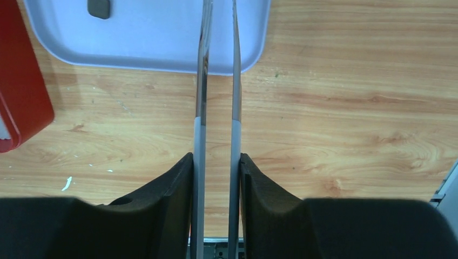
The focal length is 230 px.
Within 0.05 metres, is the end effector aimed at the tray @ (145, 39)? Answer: no
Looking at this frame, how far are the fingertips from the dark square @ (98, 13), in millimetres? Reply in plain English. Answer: From the end effector fingertips to the dark square @ (98, 13) it is 184 millimetres.
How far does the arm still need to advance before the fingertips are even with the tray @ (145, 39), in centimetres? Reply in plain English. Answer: The approach-axis offset between the TCP and the tray @ (145, 39) is 13.9 centimetres.
